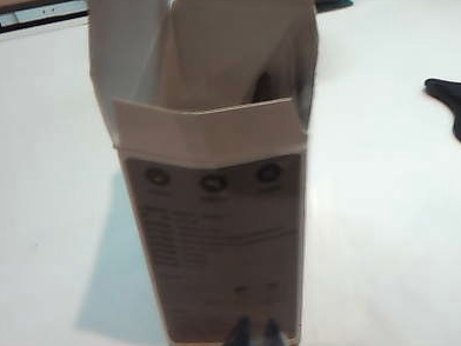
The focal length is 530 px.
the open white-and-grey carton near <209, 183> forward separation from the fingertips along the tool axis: 0.116 metres
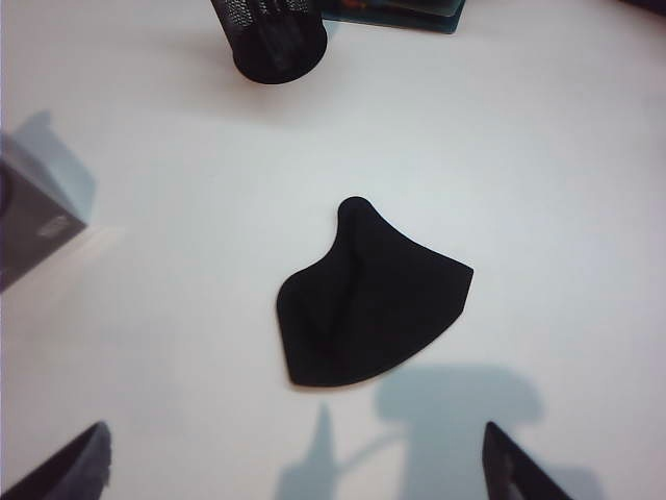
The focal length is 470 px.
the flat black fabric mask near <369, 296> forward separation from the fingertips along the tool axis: 0.180 metres
